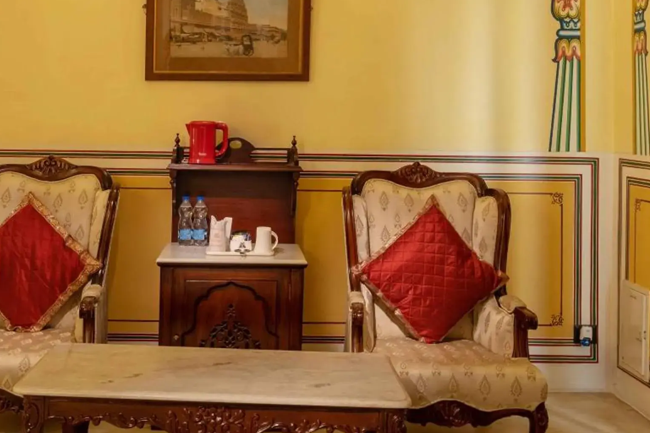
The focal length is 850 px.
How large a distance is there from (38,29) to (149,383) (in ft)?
8.06

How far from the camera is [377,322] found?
13.8 ft

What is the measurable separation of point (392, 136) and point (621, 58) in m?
1.30

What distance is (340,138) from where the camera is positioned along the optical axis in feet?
15.5

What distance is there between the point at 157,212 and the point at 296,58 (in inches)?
45.4

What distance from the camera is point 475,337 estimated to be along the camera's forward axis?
4.19m

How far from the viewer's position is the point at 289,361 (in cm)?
325

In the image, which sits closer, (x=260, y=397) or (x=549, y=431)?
(x=260, y=397)

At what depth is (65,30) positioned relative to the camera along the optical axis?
177 inches

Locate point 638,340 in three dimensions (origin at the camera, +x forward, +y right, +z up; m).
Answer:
(4.64, 1.60, -0.63)

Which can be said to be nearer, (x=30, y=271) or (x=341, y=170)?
(x=30, y=271)

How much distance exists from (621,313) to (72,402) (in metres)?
3.15

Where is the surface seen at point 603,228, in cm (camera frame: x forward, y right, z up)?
(492, 153, -6)

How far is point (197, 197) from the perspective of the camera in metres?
4.52

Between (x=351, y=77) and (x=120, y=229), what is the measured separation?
5.04ft

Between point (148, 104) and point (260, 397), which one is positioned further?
point (148, 104)

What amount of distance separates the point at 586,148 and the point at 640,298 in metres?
0.86

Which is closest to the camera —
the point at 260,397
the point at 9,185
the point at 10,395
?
the point at 260,397

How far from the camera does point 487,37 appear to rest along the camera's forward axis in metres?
4.75

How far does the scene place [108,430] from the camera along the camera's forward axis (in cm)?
405

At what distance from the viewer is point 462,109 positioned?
4.77 meters

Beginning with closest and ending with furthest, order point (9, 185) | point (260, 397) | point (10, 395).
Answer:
point (260, 397), point (10, 395), point (9, 185)

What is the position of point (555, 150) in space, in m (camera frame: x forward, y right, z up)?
(4.84, 1.26, 0.37)
